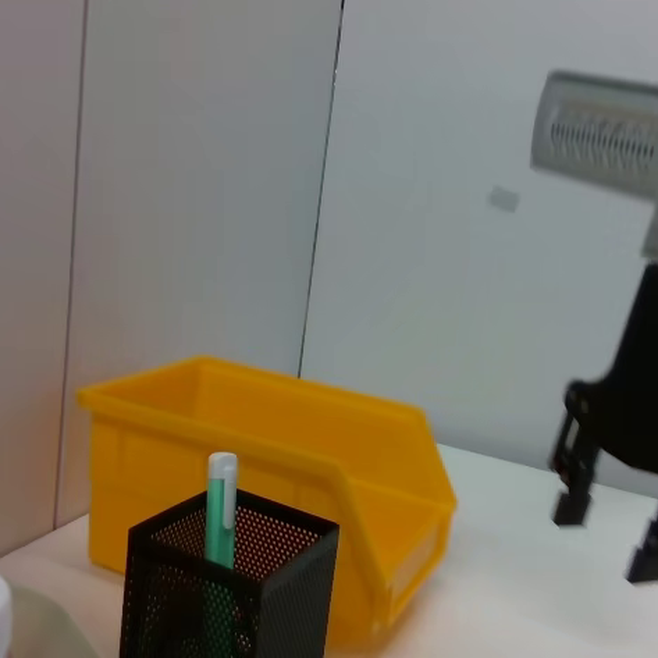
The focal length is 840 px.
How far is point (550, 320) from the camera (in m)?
0.880
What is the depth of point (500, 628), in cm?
54.8
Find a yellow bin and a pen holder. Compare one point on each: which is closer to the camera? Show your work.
Yellow bin: at (269, 465), depth ≈ 48.3 cm
Pen holder: at (233, 582), depth ≈ 35.5 cm
Compare the depths: 35.5 < 48.3
Closer to the camera: pen holder
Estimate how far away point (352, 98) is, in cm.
91.2
